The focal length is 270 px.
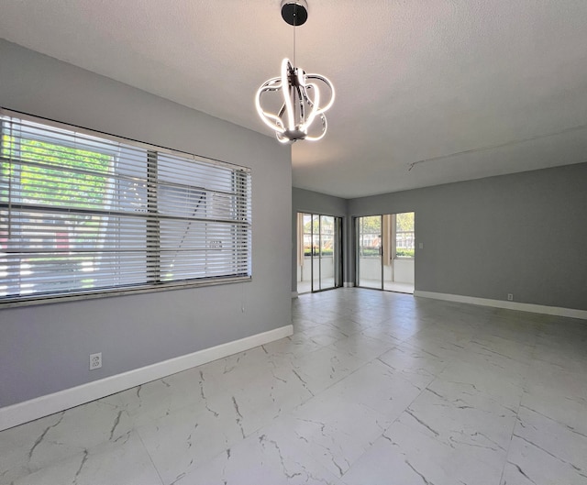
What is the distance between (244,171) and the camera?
3080mm

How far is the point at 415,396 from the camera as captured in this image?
84.6 inches

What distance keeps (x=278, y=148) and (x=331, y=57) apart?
5.05 ft

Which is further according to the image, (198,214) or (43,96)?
(198,214)

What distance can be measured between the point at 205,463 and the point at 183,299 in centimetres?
143

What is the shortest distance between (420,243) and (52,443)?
6606 mm

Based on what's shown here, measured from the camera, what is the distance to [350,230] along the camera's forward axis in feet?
25.2

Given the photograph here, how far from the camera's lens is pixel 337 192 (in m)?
6.91

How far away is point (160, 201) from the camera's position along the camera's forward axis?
2488 millimetres

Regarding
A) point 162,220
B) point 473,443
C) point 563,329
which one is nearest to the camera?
point 473,443

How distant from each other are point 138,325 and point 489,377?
3202 millimetres

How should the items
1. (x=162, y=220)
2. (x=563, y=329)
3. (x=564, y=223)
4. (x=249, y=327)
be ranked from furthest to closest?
1. (x=564, y=223)
2. (x=563, y=329)
3. (x=249, y=327)
4. (x=162, y=220)

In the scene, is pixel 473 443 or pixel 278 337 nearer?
pixel 473 443

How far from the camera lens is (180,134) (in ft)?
8.53

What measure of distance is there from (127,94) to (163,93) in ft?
0.96

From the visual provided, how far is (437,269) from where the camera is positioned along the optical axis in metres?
6.04

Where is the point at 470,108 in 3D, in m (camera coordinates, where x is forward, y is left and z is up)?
(2.69, -1.79, 1.35)

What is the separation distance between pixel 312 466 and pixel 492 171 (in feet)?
18.4

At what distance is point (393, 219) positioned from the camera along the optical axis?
832 cm

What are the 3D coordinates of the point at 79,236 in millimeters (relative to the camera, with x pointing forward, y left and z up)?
(2064, 1655, 43)

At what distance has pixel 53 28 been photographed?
1700 mm

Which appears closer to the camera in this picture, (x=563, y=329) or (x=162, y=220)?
(x=162, y=220)

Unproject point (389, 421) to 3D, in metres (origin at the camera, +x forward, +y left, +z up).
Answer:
(1.85, -0.66, -1.24)
